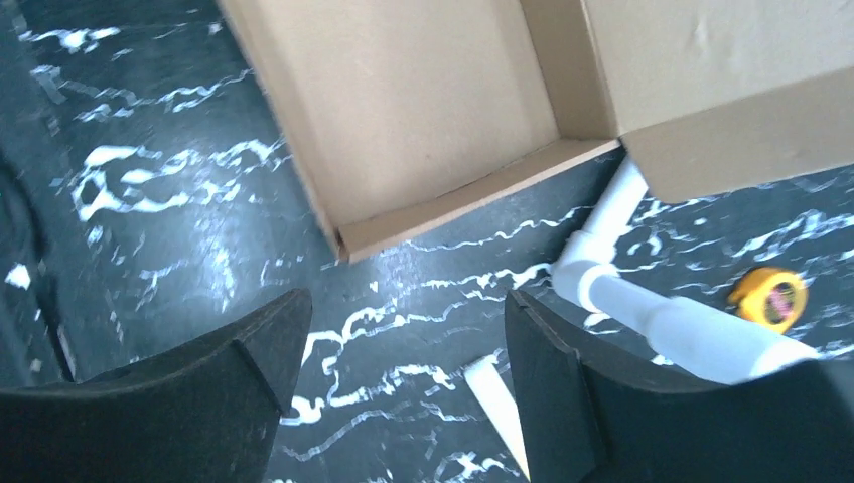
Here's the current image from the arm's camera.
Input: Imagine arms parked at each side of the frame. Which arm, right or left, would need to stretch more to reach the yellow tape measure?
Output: Left
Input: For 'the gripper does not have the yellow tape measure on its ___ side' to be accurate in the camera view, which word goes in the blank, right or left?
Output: Left
